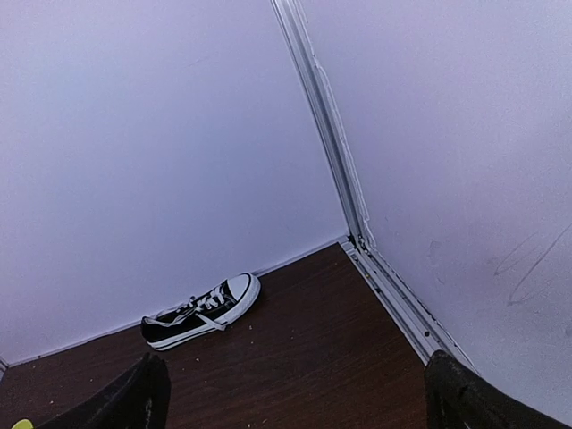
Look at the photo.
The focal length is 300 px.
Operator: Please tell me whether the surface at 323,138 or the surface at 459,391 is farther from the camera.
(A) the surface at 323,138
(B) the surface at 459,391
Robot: (A) the surface at 323,138
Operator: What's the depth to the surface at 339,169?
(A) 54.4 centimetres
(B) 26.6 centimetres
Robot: (A) 54.4 centimetres
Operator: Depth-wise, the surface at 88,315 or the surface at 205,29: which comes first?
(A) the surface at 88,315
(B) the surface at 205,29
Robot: (B) the surface at 205,29
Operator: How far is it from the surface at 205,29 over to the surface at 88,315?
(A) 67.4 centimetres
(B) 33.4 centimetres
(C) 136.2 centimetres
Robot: (A) 67.4 centimetres
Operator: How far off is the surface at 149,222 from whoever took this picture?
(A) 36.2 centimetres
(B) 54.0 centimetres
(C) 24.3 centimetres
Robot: (B) 54.0 centimetres
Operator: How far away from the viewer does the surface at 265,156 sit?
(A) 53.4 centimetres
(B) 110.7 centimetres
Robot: (A) 53.4 centimetres
